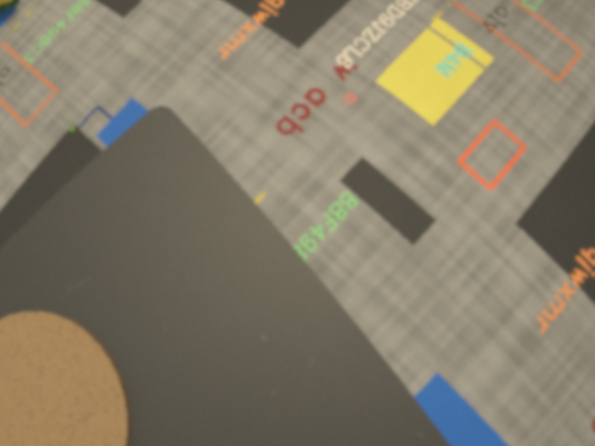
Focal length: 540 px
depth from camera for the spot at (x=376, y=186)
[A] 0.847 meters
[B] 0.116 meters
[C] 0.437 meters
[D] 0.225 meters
[D]
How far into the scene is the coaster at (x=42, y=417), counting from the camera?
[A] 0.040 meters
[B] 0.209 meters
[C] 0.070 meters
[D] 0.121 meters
[B]
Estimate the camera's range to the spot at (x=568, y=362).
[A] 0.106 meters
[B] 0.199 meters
[B]
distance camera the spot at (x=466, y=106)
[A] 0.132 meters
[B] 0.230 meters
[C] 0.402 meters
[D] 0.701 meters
[B]
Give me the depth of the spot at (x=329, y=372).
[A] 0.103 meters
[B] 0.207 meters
[B]
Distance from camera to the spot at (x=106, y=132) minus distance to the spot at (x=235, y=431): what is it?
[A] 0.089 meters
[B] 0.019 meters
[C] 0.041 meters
[C]
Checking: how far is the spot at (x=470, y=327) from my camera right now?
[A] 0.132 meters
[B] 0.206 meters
[B]
